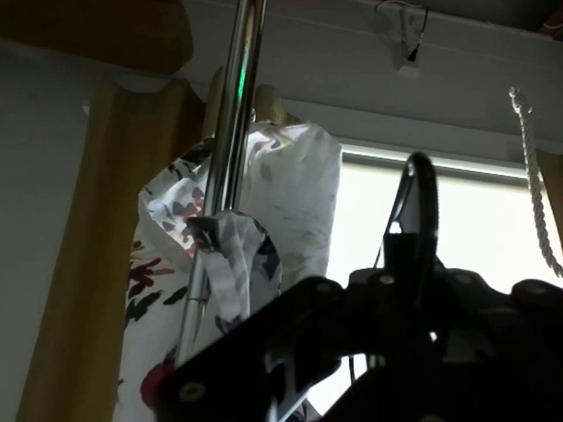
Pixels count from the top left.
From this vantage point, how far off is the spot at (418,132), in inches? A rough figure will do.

57 in

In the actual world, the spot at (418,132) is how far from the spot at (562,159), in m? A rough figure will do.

0.55 m

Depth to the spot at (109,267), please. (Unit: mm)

1062 mm

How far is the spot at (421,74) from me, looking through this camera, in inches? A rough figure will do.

63 in

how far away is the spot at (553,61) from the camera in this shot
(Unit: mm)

1742 mm

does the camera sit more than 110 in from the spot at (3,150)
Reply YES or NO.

NO

